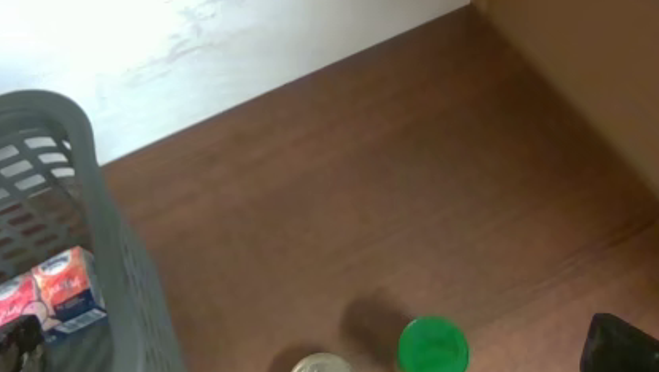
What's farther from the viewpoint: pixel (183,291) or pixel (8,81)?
Pixel (183,291) sits farther back.

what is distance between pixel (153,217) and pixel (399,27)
roughly 0.450 m

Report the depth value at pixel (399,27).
About 0.773 m.

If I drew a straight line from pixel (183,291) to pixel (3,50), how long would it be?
approx 0.327 m

